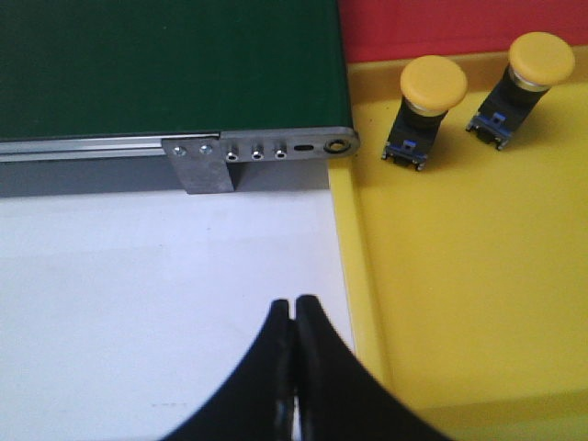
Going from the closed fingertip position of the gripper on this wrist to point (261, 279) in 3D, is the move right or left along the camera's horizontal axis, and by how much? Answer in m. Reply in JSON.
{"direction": "left", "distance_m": 0.022}

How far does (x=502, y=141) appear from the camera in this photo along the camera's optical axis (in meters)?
0.319

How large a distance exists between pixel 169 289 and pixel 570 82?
1.098 ft

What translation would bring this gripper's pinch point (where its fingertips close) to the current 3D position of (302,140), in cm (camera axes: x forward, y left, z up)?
(14.2, -0.4, 7.2)

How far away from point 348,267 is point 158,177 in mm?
153

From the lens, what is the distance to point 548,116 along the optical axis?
0.341m

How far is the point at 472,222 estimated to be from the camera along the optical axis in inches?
12.11

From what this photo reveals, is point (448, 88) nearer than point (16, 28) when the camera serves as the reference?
Yes

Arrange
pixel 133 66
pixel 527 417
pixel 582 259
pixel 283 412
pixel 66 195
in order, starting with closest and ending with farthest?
1. pixel 283 412
2. pixel 527 417
3. pixel 133 66
4. pixel 582 259
5. pixel 66 195

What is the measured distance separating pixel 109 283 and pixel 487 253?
0.247 m

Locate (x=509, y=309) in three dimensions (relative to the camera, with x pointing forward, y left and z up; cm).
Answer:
(28.5, -13.6, -6.2)

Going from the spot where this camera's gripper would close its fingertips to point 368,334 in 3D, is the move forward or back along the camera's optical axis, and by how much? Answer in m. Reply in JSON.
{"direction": "forward", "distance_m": 0.137}

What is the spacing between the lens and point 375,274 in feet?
0.965

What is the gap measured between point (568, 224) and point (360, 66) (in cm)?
17.7

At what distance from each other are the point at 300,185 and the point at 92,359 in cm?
17.4

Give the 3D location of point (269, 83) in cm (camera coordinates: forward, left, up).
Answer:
(27.0, 1.3, 7.5)

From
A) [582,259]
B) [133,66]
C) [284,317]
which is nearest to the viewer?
[284,317]

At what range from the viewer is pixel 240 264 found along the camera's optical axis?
0.984 ft

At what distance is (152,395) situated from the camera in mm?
268

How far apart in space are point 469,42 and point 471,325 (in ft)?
0.658

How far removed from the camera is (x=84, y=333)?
11.13 inches

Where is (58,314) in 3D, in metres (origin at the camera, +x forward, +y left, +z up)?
(0.288, 0.147, -0.066)

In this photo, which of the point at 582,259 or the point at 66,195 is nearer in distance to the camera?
the point at 582,259

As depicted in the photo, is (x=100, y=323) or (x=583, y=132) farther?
(x=583, y=132)

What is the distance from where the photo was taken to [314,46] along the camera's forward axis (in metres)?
0.280

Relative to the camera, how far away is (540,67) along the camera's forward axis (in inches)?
10.41

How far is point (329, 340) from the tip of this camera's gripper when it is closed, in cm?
2.8
